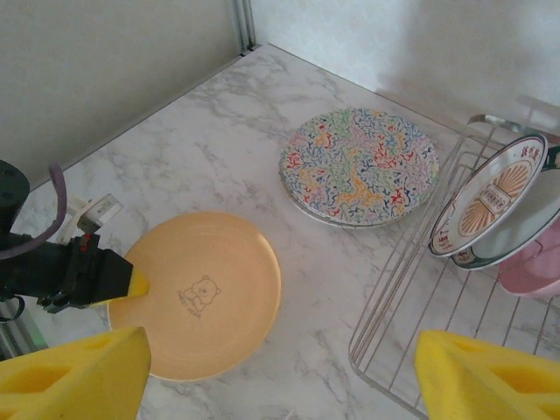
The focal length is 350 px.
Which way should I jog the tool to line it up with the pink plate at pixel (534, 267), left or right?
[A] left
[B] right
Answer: [B]
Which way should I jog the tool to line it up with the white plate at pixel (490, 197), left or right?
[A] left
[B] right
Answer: [B]
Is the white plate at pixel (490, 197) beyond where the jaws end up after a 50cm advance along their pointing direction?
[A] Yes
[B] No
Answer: [B]
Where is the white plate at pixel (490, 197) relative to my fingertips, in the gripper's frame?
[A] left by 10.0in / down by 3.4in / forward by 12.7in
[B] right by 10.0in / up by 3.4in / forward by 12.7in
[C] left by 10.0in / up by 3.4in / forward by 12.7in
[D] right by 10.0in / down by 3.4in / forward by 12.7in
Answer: [D]
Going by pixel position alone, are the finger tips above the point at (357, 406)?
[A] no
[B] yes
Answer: [B]
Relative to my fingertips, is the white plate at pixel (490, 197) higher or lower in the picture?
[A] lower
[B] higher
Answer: [B]
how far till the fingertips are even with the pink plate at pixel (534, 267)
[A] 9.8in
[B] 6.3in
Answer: [A]
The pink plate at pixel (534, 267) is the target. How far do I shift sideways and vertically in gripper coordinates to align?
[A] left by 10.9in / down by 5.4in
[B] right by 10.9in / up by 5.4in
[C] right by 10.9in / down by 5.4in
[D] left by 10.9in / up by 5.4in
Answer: [C]
